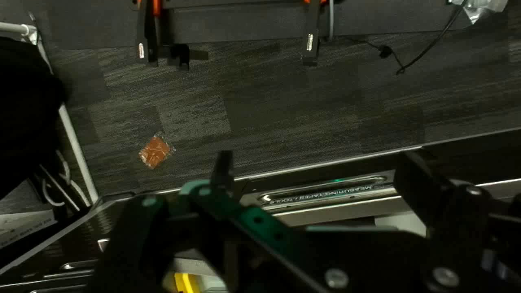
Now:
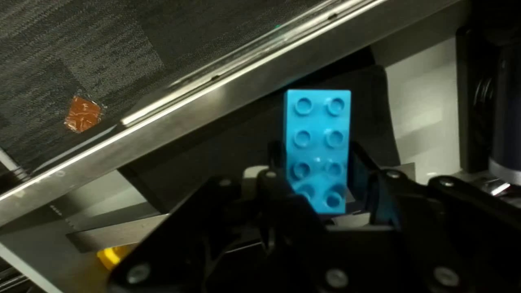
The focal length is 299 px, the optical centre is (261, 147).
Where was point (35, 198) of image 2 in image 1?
hidden
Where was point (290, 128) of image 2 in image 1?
hidden
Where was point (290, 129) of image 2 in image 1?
hidden
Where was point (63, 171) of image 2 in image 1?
hidden
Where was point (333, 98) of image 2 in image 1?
hidden
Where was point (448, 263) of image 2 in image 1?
on the gripper
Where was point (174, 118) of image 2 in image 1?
hidden
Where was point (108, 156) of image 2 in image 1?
hidden
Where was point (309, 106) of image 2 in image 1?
hidden
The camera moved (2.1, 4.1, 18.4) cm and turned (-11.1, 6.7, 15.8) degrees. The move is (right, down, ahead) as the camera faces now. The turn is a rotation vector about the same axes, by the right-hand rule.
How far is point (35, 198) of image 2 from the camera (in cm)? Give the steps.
In image 1: hidden, so can't triangulate
Depth ≈ 20.7 cm
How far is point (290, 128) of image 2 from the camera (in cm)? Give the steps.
In image 1: hidden, so can't triangulate
Depth ≈ 15.5 cm
